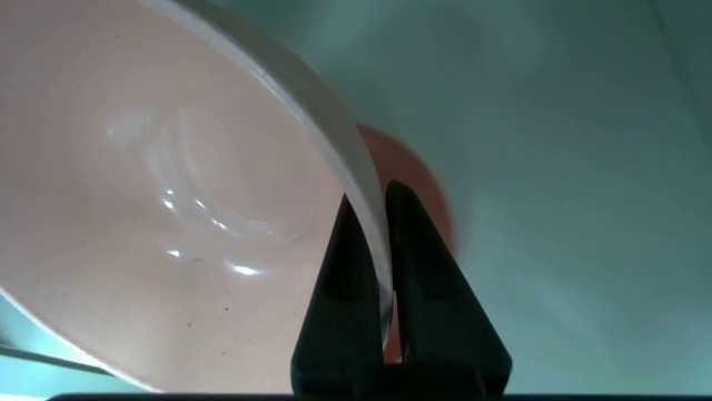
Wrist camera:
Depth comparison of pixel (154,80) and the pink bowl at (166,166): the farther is the pink bowl at (166,166).
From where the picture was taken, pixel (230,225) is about 16.9 cm away.
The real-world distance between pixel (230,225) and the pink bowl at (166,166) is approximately 3.9 cm.
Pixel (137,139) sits 15.6 cm from the camera.
